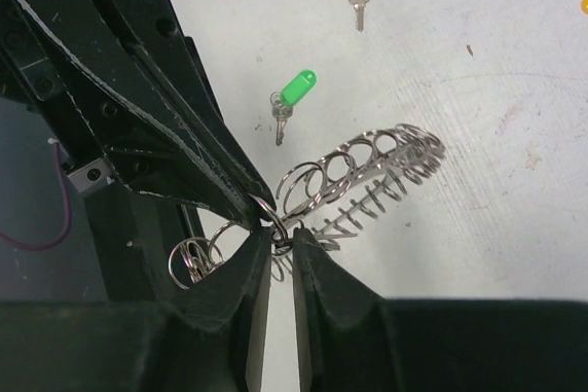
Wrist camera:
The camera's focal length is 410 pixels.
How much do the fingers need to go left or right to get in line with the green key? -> Right: 0.020 m.
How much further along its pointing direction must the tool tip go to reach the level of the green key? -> 0.300 m.
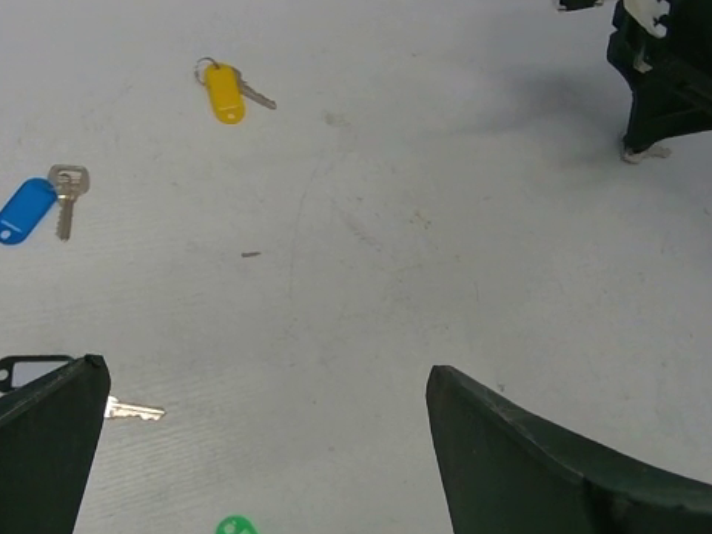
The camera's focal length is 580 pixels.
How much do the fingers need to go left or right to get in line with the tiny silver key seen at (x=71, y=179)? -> Left: 0.134 m.
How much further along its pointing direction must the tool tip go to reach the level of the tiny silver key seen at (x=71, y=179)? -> 0.216 m.
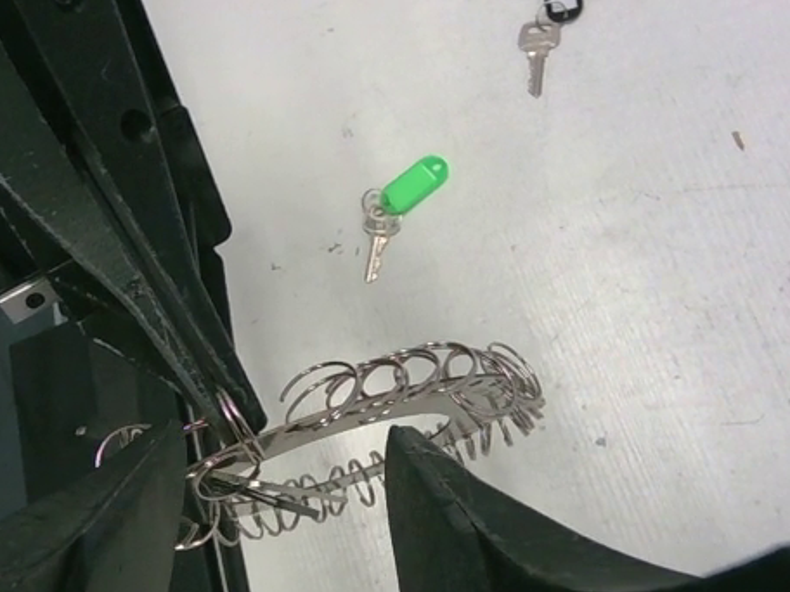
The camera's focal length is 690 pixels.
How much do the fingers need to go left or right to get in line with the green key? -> Right: 0.085 m.
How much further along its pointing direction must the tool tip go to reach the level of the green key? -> 0.285 m.
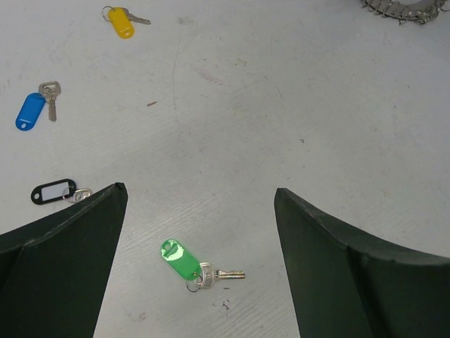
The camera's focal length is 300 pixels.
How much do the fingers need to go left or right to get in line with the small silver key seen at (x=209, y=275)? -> Right: 0.005 m.
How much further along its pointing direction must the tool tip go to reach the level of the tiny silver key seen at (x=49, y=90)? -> 0.207 m.
